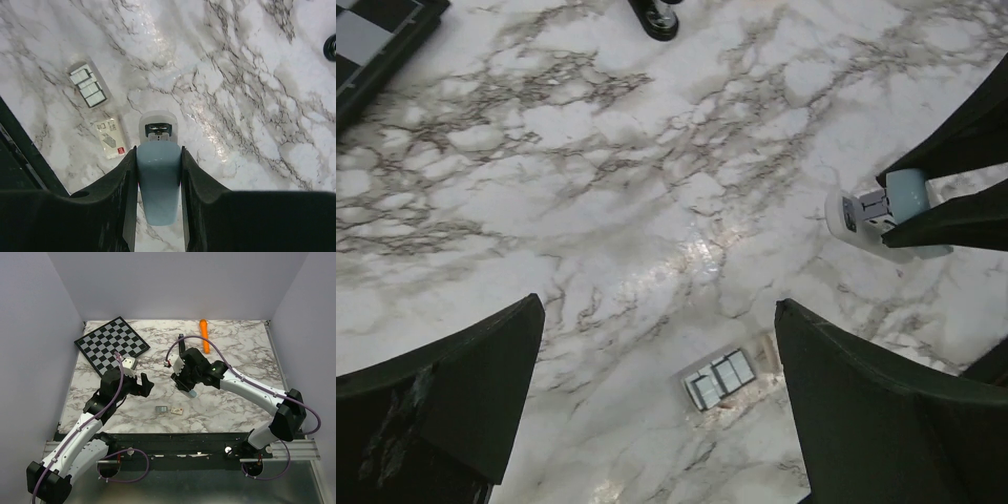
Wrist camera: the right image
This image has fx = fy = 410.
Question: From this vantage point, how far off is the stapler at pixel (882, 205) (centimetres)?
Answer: 21.6cm

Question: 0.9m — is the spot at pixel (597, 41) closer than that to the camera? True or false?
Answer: True

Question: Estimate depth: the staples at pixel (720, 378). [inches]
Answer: 12.4in

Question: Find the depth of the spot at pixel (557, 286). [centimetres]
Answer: 31.1cm

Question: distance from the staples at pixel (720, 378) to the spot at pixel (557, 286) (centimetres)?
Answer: 14.1cm

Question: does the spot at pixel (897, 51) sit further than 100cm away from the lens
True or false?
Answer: False

